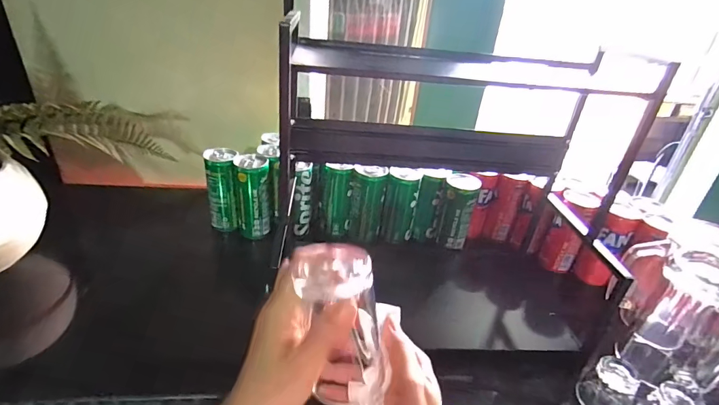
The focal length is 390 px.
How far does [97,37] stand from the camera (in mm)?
701

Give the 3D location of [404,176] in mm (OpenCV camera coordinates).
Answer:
(71, -42, 630)

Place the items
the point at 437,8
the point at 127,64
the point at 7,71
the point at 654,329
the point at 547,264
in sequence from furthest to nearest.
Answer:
the point at 437,8 > the point at 7,71 > the point at 127,64 > the point at 547,264 > the point at 654,329

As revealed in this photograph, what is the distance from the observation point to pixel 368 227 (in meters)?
0.664

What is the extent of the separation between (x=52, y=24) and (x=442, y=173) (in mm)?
717

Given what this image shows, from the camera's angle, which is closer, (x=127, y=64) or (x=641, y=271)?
(x=641, y=271)

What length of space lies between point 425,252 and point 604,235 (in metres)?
0.276

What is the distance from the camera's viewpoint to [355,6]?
2025 mm

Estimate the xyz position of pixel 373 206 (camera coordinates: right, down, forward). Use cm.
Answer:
(2.3, 0.6, 65.2)

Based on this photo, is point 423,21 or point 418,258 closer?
point 418,258

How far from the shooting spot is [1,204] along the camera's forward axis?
0.519m

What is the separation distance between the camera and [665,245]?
0.523 meters

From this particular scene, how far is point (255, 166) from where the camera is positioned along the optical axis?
609 mm

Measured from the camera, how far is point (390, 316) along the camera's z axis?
0.343 metres

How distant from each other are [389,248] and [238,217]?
0.865ft

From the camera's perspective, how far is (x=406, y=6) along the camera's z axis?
2018 millimetres

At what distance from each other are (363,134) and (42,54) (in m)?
0.635

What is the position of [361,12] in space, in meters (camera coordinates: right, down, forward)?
(0.009, -0.986, 2.041)

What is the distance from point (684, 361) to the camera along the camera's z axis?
468 millimetres

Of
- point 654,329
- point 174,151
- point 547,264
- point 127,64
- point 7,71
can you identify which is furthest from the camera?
point 7,71

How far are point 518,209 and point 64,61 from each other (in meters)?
0.851

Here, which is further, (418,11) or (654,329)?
(418,11)

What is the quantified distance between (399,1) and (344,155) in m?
1.736
